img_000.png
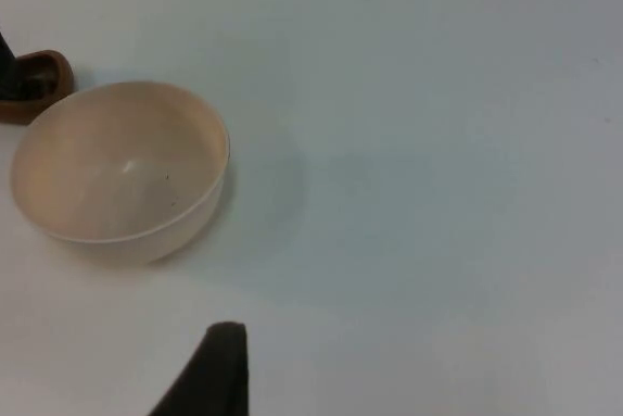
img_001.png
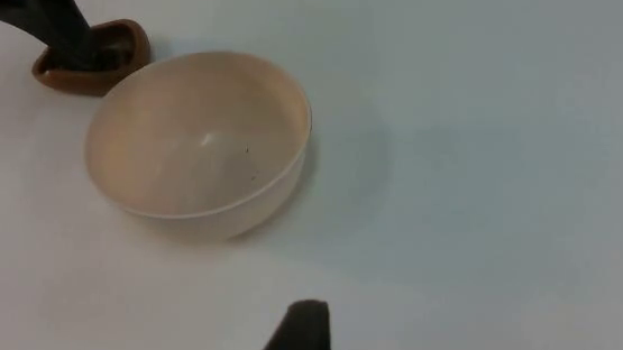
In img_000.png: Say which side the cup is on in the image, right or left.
left
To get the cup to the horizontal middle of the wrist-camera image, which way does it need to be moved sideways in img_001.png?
right
